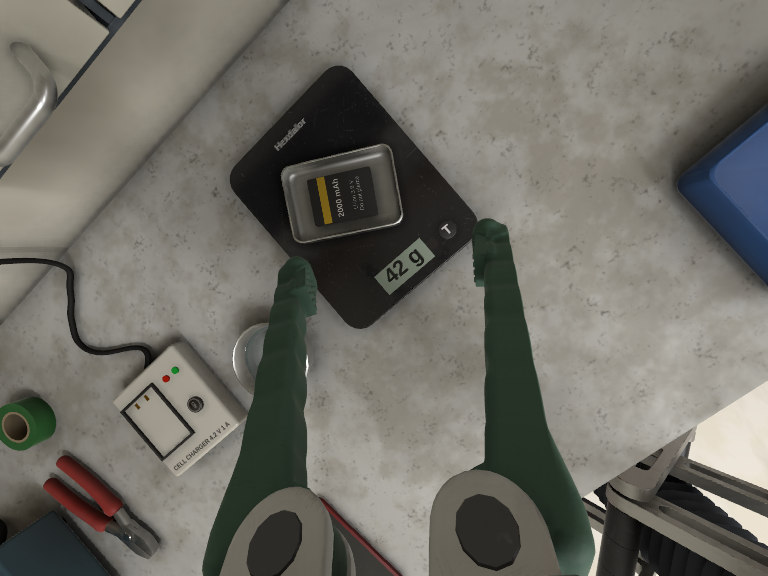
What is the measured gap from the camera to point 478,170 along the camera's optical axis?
0.929ft

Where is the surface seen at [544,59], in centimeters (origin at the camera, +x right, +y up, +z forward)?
(15.3, 21.8, 26.8)

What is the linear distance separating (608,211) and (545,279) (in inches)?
3.40

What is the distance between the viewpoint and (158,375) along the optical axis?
1.050ft

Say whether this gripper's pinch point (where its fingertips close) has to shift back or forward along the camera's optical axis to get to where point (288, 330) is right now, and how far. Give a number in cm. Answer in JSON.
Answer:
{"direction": "back", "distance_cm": 6.3}

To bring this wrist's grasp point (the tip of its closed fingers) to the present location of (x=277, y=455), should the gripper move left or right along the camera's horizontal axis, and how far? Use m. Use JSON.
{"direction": "left", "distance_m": 0.028}

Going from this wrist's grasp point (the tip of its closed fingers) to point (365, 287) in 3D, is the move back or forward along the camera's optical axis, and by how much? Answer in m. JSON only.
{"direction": "forward", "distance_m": 0.116}

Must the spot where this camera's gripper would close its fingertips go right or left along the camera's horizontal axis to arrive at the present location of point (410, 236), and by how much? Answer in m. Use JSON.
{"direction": "right", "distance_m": 0.022}

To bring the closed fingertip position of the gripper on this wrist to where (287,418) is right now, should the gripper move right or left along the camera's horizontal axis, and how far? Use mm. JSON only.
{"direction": "left", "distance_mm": 29}

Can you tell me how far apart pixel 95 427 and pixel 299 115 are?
463 mm

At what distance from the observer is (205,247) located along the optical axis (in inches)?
12.72

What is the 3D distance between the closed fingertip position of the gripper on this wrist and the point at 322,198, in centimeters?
13.9

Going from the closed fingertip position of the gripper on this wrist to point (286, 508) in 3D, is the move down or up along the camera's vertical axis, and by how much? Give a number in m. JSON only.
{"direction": "down", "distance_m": 0.060}

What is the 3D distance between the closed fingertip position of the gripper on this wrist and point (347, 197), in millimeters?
128

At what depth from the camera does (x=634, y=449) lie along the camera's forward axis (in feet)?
0.954

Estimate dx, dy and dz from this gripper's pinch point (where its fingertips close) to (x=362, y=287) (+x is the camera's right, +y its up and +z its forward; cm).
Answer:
(-2.6, -1.9, 11.6)

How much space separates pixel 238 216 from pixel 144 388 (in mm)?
226

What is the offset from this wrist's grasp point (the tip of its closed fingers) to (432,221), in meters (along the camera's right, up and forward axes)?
(0.044, 0.046, 0.103)

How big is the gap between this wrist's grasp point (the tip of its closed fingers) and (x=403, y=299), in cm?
13.6

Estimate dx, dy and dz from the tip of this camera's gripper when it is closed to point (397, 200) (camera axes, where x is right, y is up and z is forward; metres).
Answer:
(0.009, 0.066, 0.101)
